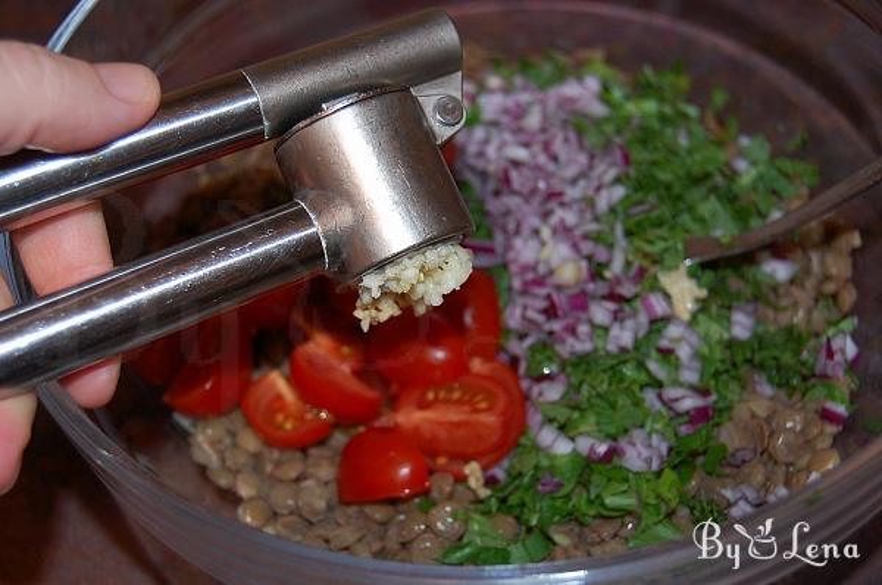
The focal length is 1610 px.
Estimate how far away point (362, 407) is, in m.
0.39
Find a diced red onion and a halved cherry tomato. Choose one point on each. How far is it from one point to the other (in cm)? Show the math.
Diced red onion: at (643, 451), depth ≈ 38.2 cm
Halved cherry tomato: at (465, 425), depth ≈ 38.6 cm
Gap in the image plane ≈ 4.3 cm
Depth gap = 38.6 − 38.2 = 0.4 cm
Straight-line distance = √(gap in the image plane² + depth gap²) = √(4.3² + 0.4²) = 4.3 cm
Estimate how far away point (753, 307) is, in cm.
40.9
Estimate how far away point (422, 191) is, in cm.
33.1
